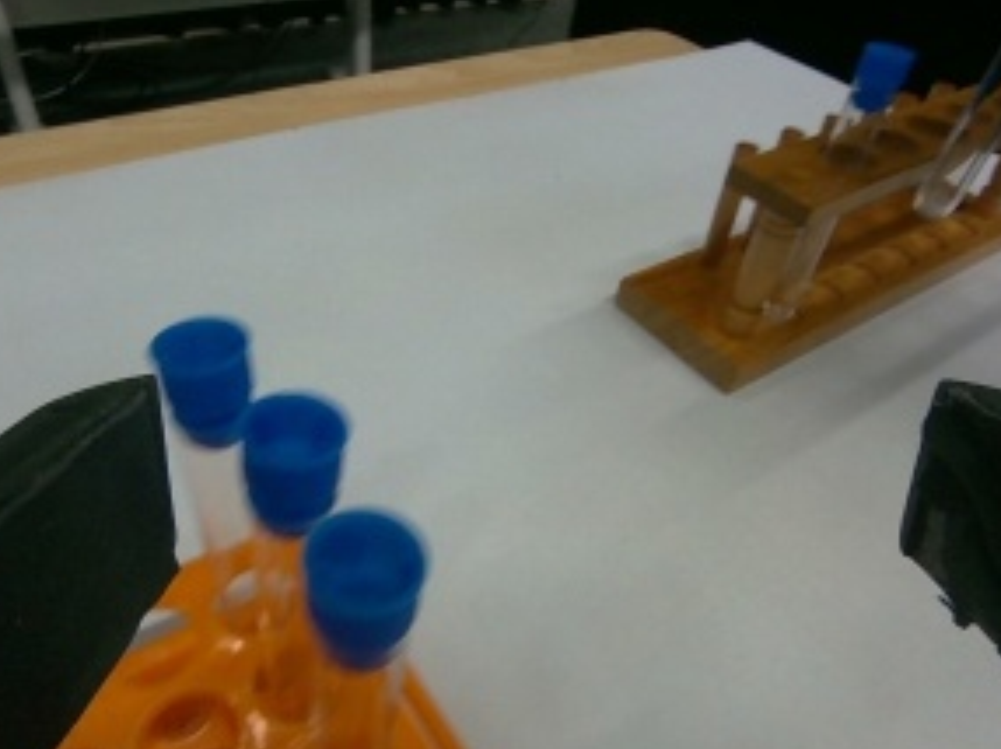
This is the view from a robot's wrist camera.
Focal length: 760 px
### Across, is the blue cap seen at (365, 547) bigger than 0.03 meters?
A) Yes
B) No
B

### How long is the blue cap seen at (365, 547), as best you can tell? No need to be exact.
0.02 meters

